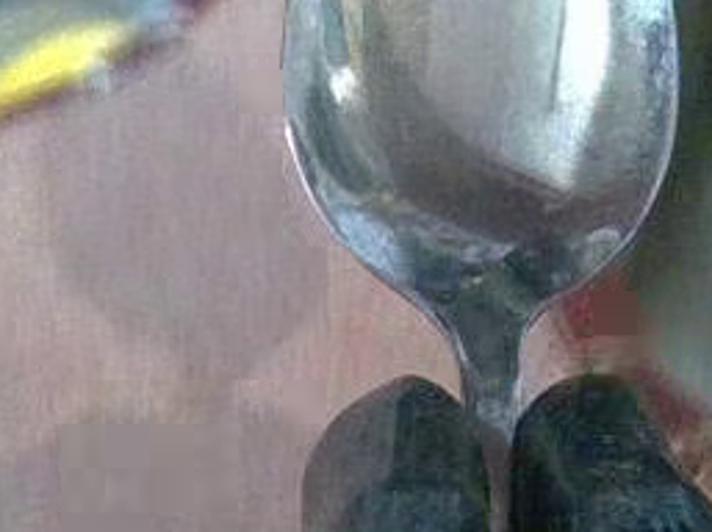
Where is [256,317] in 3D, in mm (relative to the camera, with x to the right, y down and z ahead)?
(-15, 8, 170)

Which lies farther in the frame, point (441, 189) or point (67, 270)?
point (67, 270)

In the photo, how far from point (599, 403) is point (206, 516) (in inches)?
2.79

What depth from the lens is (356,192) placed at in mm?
116

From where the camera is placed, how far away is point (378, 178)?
4.53 inches

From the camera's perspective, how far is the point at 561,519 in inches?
2.89

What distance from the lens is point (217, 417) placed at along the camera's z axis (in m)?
0.158

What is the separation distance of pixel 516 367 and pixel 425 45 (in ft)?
0.111

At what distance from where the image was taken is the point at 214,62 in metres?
0.214

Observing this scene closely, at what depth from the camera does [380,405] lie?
9.4 centimetres

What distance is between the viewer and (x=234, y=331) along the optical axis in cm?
16.8

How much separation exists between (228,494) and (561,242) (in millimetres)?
61

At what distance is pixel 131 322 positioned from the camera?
0.172 meters

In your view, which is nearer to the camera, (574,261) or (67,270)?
(574,261)

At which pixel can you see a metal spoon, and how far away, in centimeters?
(477, 6), 11.6 centimeters

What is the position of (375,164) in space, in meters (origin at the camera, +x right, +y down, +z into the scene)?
(0.002, -0.010, 0.115)
